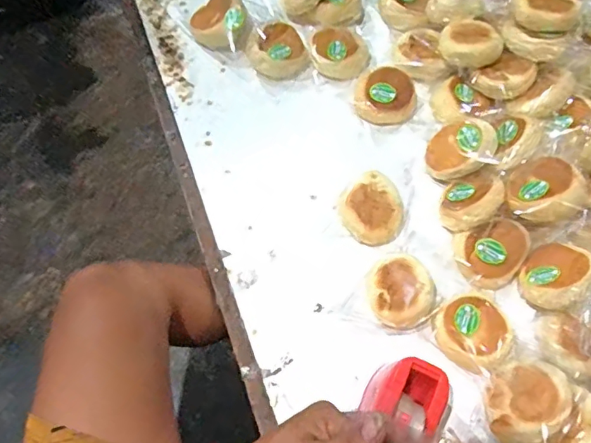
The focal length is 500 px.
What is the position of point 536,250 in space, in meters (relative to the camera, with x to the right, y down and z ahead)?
(0.314, 0.037, 0.648)

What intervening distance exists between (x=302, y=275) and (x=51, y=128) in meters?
0.763

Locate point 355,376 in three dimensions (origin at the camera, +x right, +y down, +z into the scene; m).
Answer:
(0.073, 0.189, 0.612)

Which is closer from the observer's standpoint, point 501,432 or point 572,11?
point 501,432

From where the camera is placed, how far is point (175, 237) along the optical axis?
40.63 inches

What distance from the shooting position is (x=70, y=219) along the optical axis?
0.998 m

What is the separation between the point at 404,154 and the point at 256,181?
0.223m

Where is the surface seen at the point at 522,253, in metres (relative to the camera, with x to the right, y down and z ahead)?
(0.286, 0.040, 0.629)

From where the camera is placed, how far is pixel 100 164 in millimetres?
1044

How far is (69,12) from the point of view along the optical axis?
1266 mm

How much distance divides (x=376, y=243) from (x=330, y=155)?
0.530 ft

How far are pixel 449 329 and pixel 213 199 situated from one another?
0.355m

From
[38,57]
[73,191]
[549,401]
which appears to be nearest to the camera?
[549,401]

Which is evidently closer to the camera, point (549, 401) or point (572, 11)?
point (549, 401)

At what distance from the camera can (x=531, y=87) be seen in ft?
2.498

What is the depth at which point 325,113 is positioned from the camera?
77.5cm

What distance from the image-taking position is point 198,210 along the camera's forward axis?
0.692m

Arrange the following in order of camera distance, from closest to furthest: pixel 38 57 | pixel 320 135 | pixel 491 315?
pixel 491 315 → pixel 320 135 → pixel 38 57

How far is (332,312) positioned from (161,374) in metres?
0.227

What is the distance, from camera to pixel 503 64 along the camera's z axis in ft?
2.492

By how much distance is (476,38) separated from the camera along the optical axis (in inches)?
29.36

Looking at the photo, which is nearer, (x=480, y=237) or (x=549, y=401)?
(x=549, y=401)

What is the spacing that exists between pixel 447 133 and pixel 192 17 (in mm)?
446
